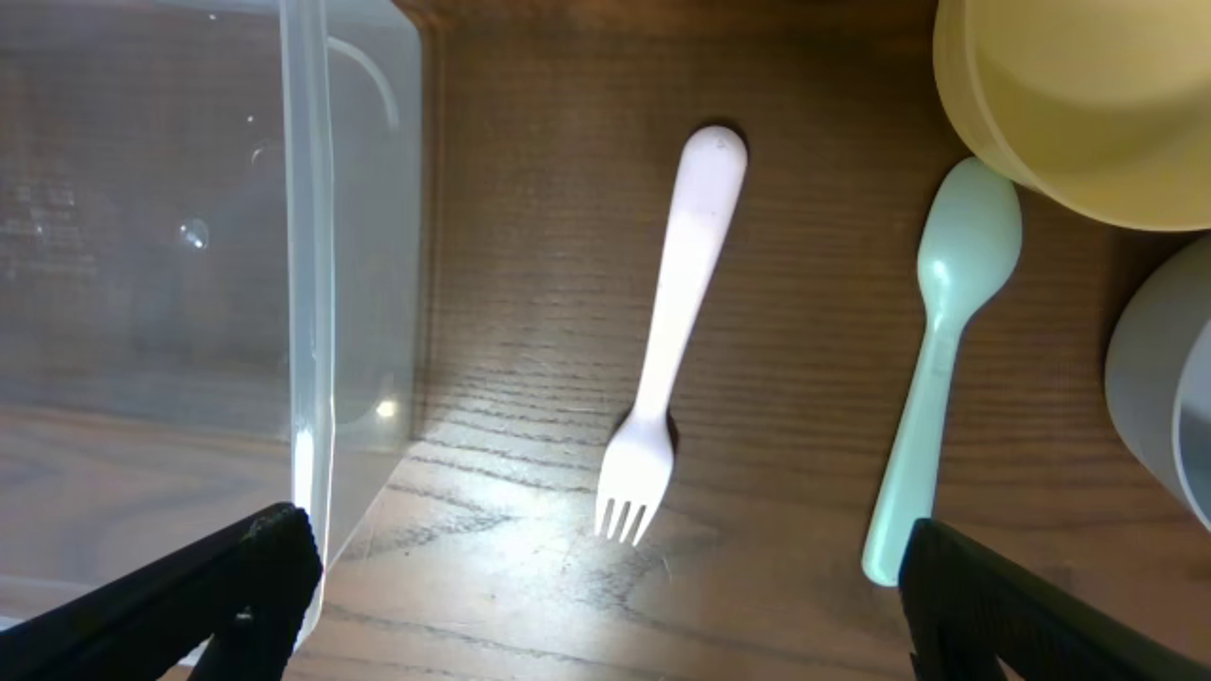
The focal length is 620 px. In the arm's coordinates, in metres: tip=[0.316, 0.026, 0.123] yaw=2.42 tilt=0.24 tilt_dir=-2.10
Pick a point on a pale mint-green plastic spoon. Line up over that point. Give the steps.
Pale mint-green plastic spoon: pixel (969, 252)
Going straight down, the gripper lands at: (618, 361)
Error right in the image ~ 0.117 m
Error up in the image ~ 0.041 m
Image right, in the arm's axes = (cos(yaw), sin(yaw)) = (cos(2.42), sin(2.42)) = (-0.751, 0.661)
Image up, in the arm's axes = (-sin(yaw), cos(yaw)) = (-0.661, -0.751)
Move = error right * image right + error up * image up = 0.117 * (-0.751, 0.661) + 0.041 * (-0.661, -0.751) = (-0.115, 0.047) m
New position = tip + move = (0.316, 0.026) + (-0.115, 0.047) = (0.201, 0.073) m
Length of the move = sqrt((-0.115)**2 + 0.047**2) = 0.124 m
Lined up before moving (within 0.02 m)? 0.124 >= 0.02, so no
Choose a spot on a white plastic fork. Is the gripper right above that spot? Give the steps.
White plastic fork: pixel (636, 466)
Going straight down, the gripper lands at: (618, 361)
Error right in the image ~ 0.008 m
Error up in the image ~ -0.038 m
Image right, in the arm's axes = (cos(yaw), sin(yaw)) = (cos(2.42), sin(2.42)) = (-0.751, 0.661)
Image up, in the arm's axes = (-sin(yaw), cos(yaw)) = (-0.661, -0.751)
Move = error right * image right + error up * image up = 0.008 * (-0.751, 0.661) + (-0.038) * (-0.661, -0.751) = (0.019, 0.034) m
New position = tip + move = (0.316, 0.026) + (0.019, 0.034) = (0.335, 0.060) m
Length of the move = sqrt(0.019**2 + 0.034**2) = 0.039 m
Lined up (within 0.02 m)? 0.039 >= 0.02, so no
